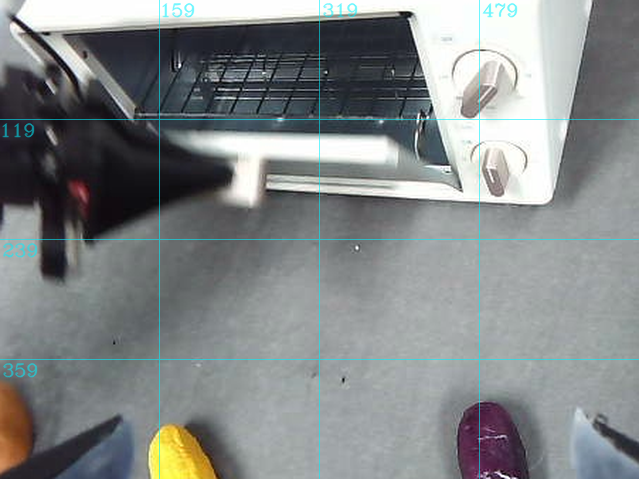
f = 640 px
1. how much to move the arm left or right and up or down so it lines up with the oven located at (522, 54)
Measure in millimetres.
86 mm to the right, 75 mm up.
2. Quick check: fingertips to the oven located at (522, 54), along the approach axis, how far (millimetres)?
250 mm.
